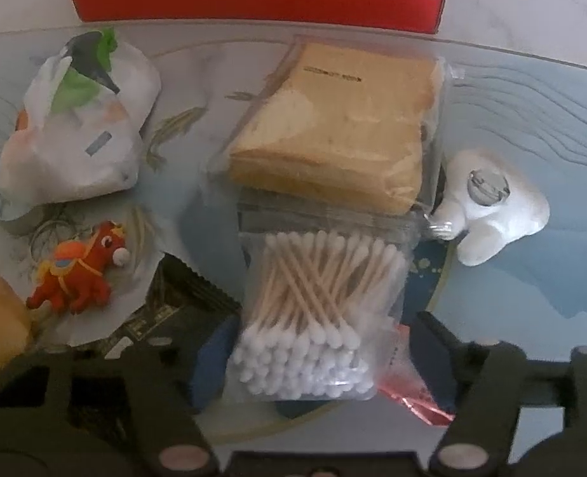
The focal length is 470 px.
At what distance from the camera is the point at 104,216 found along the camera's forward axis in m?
0.226

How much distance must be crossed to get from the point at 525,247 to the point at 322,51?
149 millimetres

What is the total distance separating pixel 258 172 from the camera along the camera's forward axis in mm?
202

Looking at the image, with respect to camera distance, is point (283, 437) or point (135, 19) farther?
point (135, 19)

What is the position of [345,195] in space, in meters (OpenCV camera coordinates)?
(0.022, -0.018, 0.201)

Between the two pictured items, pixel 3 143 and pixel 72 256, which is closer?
pixel 72 256

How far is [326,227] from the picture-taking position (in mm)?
202

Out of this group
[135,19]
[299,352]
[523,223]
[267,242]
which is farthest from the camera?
[135,19]

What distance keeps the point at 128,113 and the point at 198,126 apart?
0.040 meters

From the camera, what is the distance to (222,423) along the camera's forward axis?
0.172 m

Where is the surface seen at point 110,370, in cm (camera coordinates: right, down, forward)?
(-3.5, 2.5, 8.3)

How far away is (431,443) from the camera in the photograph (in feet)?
0.534

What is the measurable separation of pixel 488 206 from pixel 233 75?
0.172 m

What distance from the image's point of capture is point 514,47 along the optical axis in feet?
0.932

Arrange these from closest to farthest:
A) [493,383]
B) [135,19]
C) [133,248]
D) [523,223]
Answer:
[493,383] → [523,223] → [133,248] → [135,19]

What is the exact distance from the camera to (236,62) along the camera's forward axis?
28.4 cm

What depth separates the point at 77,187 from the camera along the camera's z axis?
0.207 m

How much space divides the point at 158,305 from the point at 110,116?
0.101m

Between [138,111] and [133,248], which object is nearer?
[133,248]

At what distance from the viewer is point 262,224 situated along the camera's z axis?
0.215 metres

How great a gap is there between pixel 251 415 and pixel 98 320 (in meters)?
0.080

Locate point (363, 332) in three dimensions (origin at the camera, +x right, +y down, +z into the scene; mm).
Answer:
(21, 28, 138)

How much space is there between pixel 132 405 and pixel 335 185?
144 millimetres
